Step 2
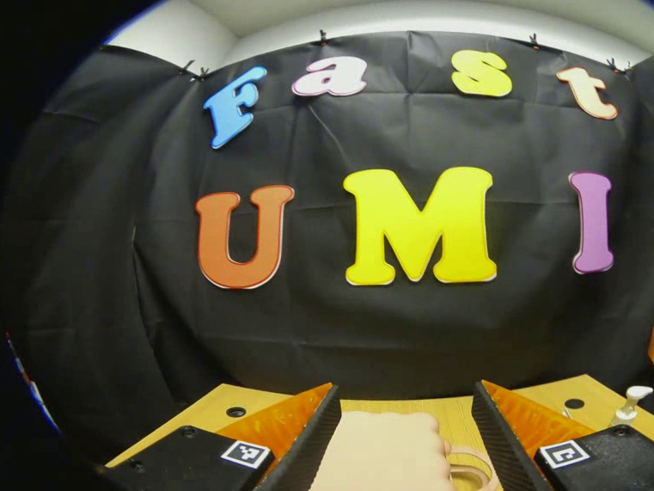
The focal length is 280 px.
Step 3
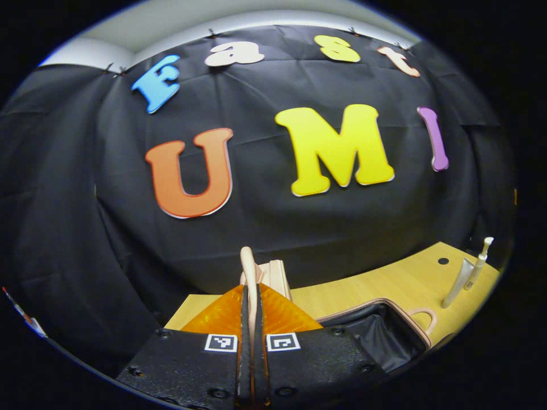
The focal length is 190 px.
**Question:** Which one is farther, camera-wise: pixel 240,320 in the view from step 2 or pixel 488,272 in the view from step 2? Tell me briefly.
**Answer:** Looks like pixel 240,320 in the view from step 2.

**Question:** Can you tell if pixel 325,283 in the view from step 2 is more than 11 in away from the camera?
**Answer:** Yep

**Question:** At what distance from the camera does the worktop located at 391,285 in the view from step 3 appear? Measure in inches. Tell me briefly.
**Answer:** Somewhere near 16.7 in.

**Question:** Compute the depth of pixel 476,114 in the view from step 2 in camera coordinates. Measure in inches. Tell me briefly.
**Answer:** I'd say 22.0 in.

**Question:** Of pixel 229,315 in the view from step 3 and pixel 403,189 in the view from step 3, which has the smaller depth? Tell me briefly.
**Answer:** Pixel 229,315 in the view from step 3 is nearer the lens.

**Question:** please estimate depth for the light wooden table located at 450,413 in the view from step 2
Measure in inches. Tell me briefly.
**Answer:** Close to 17.4 in.

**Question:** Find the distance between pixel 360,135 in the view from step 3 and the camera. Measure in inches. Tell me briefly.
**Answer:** Approximately 19.2 in.

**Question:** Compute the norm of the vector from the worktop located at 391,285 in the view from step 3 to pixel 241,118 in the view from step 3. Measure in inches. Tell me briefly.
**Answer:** Estimated: 29.3 in.

